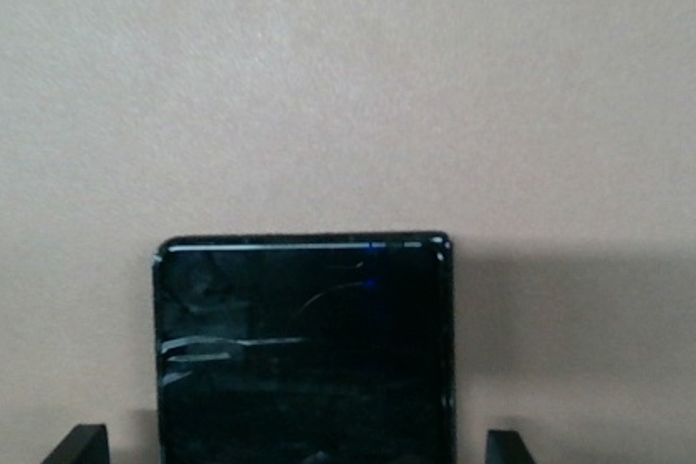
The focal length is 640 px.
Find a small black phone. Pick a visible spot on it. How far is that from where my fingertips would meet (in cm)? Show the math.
Where the fingertips would meet: pixel (303, 444), depth: about 16.4 cm
Small black phone: pixel (305, 381), depth: about 14.4 cm
Ahead = object depth - fingertip depth = 14.4 - 16.4 = -2.0 cm
Right of the fingertips: about 0.2 cm
Down from the fingertips: about -2.1 cm
Total distance = sqrt(ahead^2 + right^2 + down^2) = sqrt((-2.0)^2 + 0.2^2 + (-2.1)^2) = 2.9 cm
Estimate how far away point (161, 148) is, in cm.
15.8
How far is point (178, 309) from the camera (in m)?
0.15
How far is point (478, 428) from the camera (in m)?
0.16
